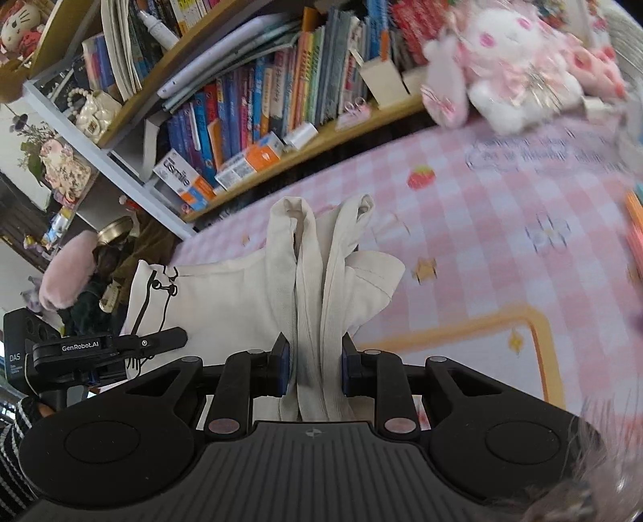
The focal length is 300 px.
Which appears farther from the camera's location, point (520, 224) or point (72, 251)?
point (72, 251)

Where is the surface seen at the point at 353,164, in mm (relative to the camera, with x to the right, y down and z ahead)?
(67, -163, 444)

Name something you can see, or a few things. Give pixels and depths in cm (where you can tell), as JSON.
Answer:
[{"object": "cream garment", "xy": [257, 293]}, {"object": "pink checked tabletop", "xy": [502, 249], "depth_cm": 22.4}]

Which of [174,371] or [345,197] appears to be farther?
[345,197]

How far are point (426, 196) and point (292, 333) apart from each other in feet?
0.846

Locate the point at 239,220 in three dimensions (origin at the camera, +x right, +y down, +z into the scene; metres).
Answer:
(-0.137, -0.094, 0.567)

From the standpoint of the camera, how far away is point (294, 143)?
48.8 cm

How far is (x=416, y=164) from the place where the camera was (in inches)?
14.05

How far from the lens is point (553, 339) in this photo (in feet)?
0.520

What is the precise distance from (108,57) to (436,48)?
1.898ft

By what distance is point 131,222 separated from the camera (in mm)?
841

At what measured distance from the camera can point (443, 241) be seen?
26.9cm

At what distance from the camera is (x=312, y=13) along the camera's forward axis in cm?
35.9

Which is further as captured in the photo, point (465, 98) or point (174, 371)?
point (465, 98)

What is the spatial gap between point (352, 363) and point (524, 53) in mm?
377

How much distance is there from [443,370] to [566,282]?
186mm

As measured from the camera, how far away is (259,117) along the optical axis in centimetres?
50.9

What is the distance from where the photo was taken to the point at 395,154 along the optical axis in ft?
1.291
